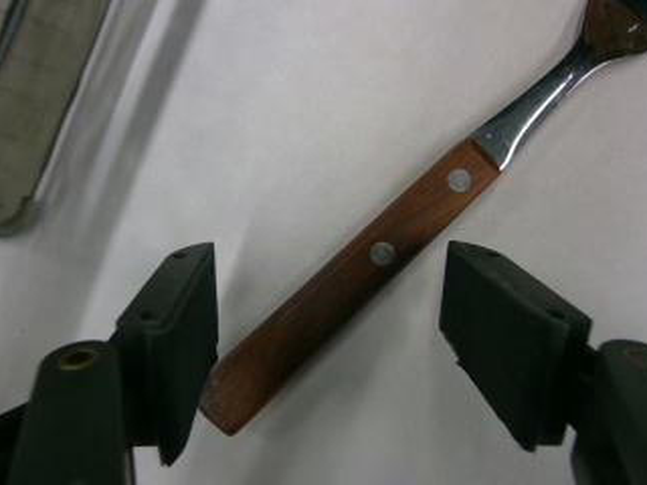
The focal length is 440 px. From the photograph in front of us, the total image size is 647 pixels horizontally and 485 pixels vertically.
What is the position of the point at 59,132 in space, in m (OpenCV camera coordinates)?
(-0.073, -0.031, 0.117)

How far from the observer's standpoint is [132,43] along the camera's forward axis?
0.121 m

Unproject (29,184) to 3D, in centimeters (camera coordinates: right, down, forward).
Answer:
(-8.0, -1.6, 11.3)

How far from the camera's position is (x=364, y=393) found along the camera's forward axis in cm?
12.1

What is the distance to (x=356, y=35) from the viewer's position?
0.406 feet

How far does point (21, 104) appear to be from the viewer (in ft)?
0.326

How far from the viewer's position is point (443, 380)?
0.401 ft

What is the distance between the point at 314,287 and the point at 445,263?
0.038 m

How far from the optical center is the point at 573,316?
6.9 cm

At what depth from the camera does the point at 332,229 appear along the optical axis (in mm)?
122

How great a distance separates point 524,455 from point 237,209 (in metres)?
0.104

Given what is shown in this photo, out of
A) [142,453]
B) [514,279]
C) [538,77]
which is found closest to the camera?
[514,279]

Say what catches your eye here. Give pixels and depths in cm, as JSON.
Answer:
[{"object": "handle", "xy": [352, 294], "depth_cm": 11.3}]

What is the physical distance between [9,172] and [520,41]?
0.460 ft

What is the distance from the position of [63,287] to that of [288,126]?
0.257 feet

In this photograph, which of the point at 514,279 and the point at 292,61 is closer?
the point at 514,279

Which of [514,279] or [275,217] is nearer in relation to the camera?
[514,279]

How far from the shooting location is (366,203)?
0.123 meters
